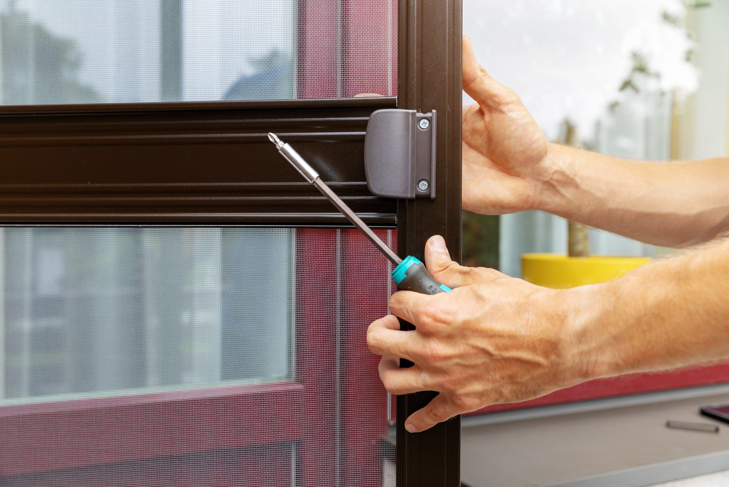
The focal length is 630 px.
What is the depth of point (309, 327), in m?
0.457
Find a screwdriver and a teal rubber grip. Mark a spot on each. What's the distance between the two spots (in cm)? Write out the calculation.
Screwdriver: at (405, 268), depth: about 40.8 cm
Teal rubber grip: at (416, 278), depth: about 40.6 cm
Gap across the image: about 0.9 cm
Depth gap = 40.8 - 40.6 = 0.2 cm
Straight-line distance = sqrt(gap across the image^2 + depth gap^2) = sqrt(0.9^2 + 0.2^2) = 0.9 cm
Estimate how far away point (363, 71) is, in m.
0.450
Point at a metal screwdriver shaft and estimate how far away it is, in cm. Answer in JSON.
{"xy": [331, 196], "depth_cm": 40.0}
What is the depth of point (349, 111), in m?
0.433
